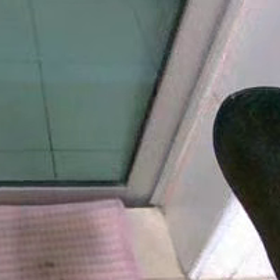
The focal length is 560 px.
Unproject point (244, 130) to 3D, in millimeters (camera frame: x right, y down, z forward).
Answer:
(17, -2, 99)

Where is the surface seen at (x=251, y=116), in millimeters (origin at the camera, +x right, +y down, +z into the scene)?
(18, -4, 98)

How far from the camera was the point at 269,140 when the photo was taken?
0.302 feet

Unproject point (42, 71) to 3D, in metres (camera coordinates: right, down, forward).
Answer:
(-0.145, -0.100, 0.827)

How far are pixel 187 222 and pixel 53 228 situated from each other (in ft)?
0.643

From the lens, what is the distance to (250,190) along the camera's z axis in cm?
9.5

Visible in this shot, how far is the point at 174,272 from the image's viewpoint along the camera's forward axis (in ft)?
2.873

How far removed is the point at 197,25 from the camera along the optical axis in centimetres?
70.1

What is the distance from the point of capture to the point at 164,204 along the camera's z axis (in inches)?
36.13

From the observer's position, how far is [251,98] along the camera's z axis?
0.101 m

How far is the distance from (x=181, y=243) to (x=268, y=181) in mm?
828

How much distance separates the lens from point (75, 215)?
34.32 inches

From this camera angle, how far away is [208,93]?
72.5cm

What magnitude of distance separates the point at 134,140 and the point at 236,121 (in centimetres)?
79.4

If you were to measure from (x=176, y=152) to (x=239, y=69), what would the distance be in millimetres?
227

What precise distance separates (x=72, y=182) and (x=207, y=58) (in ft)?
1.029

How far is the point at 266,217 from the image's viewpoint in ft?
0.294

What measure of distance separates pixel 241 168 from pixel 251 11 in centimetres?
53.1
